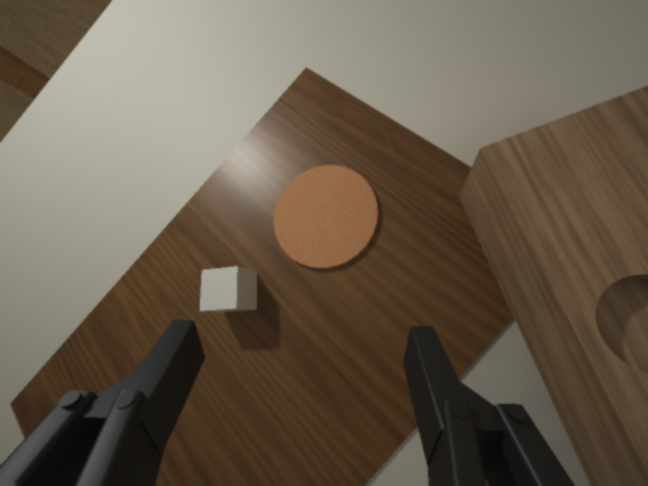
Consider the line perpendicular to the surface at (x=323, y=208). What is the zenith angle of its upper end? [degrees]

0

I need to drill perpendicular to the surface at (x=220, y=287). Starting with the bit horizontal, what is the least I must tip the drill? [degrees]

90

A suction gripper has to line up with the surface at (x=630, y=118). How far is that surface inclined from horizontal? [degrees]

0

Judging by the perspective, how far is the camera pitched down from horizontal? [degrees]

70

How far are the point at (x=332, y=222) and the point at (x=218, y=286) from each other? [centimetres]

10.0

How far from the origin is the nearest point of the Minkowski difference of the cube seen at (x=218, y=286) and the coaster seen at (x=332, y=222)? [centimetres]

3.0

